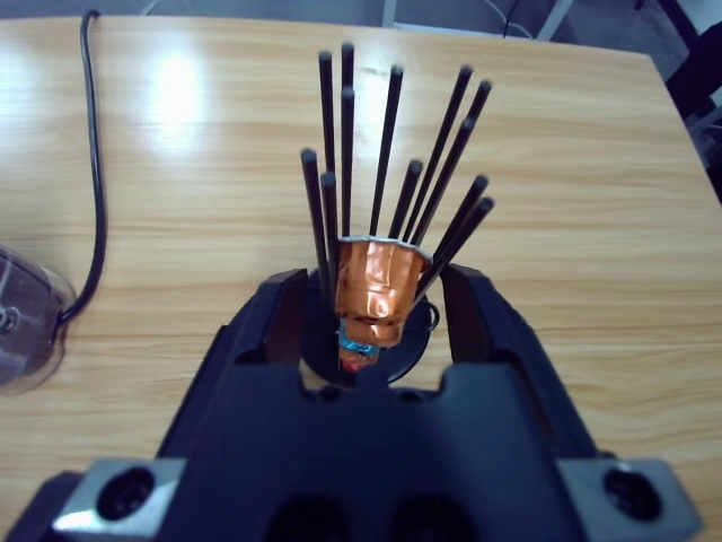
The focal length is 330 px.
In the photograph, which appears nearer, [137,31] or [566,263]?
[566,263]

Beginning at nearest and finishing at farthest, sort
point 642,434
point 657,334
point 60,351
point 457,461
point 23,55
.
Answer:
1. point 457,461
2. point 60,351
3. point 642,434
4. point 657,334
5. point 23,55

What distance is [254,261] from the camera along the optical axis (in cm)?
28.0

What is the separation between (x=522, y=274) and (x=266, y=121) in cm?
28.4

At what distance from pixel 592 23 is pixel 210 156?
2.022 meters

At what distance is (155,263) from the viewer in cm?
27.1

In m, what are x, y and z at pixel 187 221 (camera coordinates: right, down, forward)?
(-0.156, -0.056, 0.286)

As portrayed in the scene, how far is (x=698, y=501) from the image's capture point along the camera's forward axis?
24.5 cm

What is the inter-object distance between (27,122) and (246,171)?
219 mm

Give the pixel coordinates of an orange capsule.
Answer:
(378, 288)

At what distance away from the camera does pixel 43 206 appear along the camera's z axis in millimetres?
278

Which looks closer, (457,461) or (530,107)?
(457,461)

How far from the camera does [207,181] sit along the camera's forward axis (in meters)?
0.301

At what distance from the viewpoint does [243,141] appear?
1.047ft

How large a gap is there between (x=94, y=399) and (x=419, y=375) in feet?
0.771

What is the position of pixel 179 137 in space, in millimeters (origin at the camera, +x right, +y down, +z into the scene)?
(-179, -141, 314)

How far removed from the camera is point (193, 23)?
366 mm

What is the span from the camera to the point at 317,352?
251 millimetres
